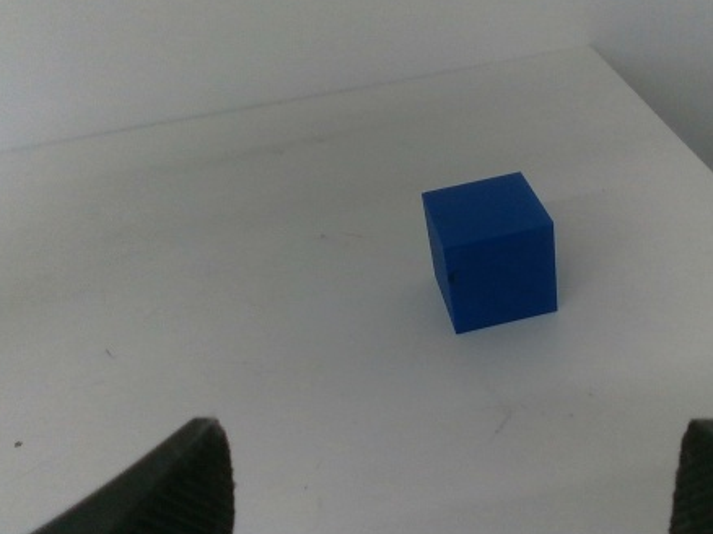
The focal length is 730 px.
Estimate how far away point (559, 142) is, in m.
0.49
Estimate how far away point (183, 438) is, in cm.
10.7
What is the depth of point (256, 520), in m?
0.28
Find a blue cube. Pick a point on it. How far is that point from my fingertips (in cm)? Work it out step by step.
Where the fingertips would meet: at (451, 474), depth ≈ 11.9 cm
Blue cube: at (490, 225), depth ≈ 32.7 cm
Forward = object depth - fingertip depth = 32.7 - 11.9 = 20.8 cm
Right of the fingertips ≈ 3.0 cm
Down from the fingertips ≈ -5.4 cm
Distance = √(forward² + right² + down²) = √(20.8² + 3.0² + (-5.4)²) = 21.7 cm
